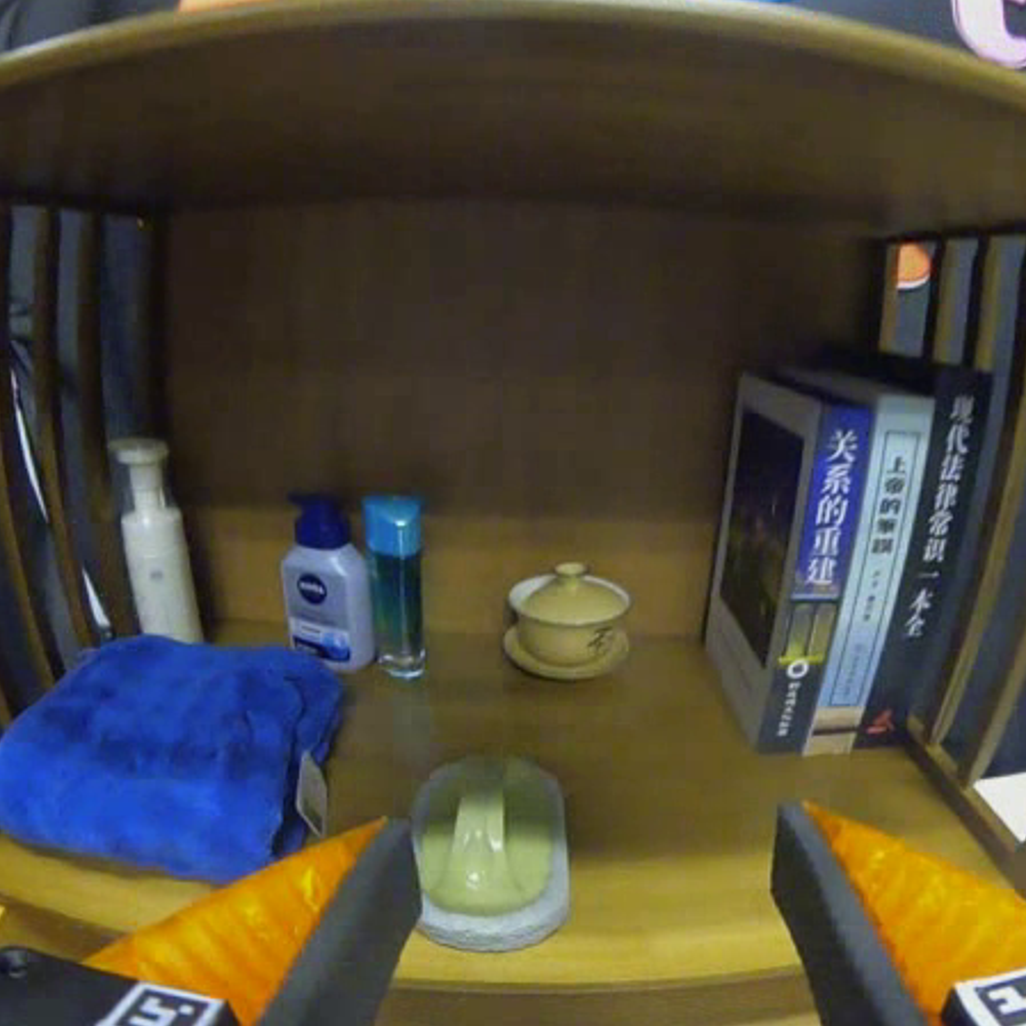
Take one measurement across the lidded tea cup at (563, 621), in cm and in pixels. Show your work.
Real size ≈ 8.2 cm
Opposite edges: (509, 618), (628, 625)
Apparent size = √((628 − 509)² + (625 − 618)²) = 119 px
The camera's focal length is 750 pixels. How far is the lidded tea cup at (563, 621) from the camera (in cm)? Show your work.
Distance from the camera = focal length × real size ÷ apparent size = 750 × 8.2 ÷ 119 = 51.7 cm
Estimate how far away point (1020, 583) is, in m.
0.37
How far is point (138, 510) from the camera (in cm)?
44.3
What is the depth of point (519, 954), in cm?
28.3
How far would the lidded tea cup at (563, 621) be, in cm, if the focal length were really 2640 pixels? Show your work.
Distance from the camera = focal length × real size ÷ apparent size = 2640 × 8.2 ÷ 119 = 181.9 cm
